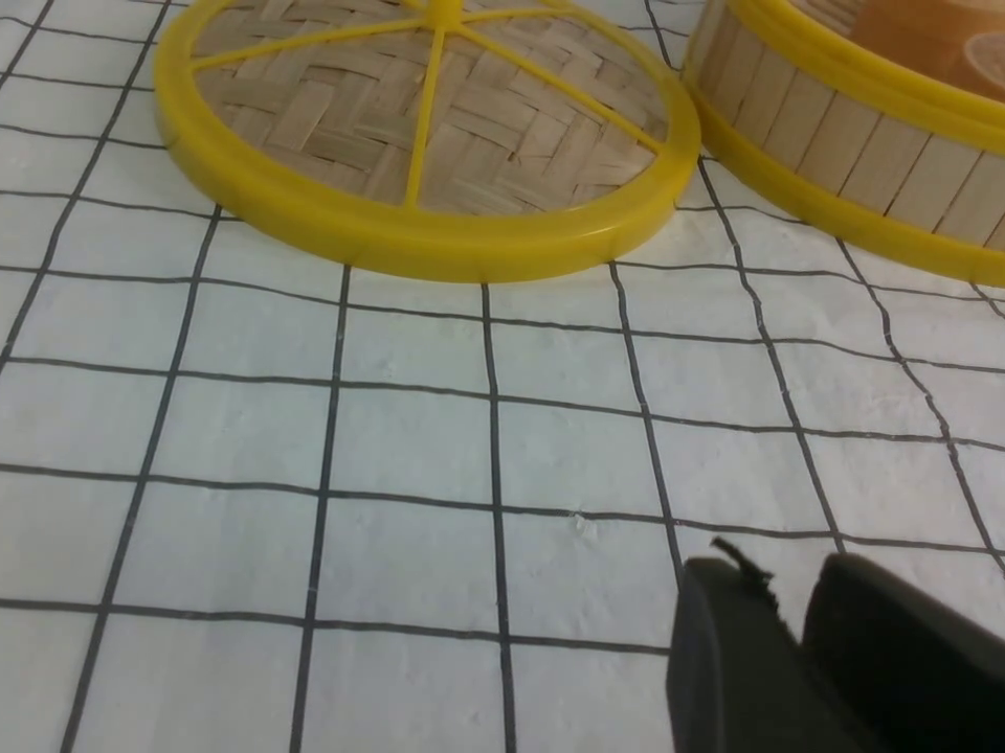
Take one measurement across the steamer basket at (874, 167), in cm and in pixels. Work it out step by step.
Actual span ≈ 6.4 cm
Edge pixels: (840, 235), (929, 78)
Span in the image = √((929 − 840)² + (235 − 78)²) = 180 px
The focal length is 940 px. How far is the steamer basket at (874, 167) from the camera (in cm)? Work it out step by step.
Depth = focal length × actual span ÷ span in the image = 940 × 6.4 ÷ 180 = 33.4 cm
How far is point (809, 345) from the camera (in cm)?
32.5
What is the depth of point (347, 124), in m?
0.342
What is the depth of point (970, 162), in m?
0.339
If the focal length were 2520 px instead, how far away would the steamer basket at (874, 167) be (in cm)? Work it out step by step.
Depth = focal length × actual span ÷ span in the image = 2520 × 6.4 ÷ 180 = 89.6 cm
